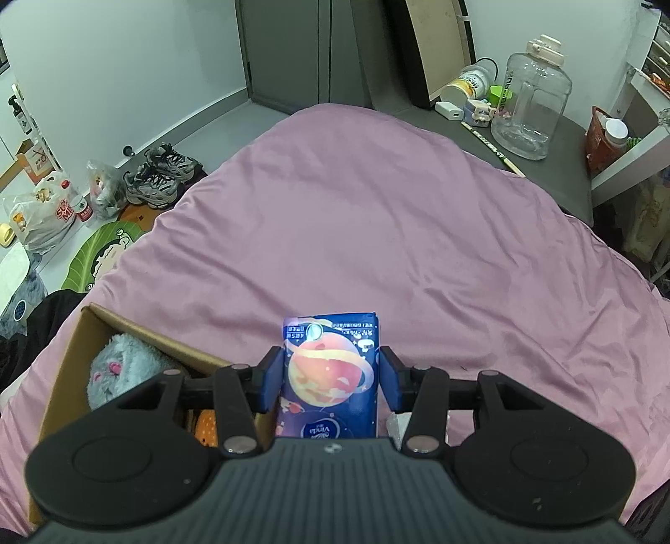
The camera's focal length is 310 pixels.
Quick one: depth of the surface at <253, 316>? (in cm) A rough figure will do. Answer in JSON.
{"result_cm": 25}
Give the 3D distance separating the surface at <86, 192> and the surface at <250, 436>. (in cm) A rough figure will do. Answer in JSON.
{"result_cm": 124}
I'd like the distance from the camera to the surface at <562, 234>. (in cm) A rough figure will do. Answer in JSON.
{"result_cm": 29}
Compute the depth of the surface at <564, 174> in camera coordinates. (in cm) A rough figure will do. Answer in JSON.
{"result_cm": 41}
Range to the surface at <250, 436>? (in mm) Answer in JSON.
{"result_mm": 63}
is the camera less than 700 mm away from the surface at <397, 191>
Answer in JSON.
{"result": true}
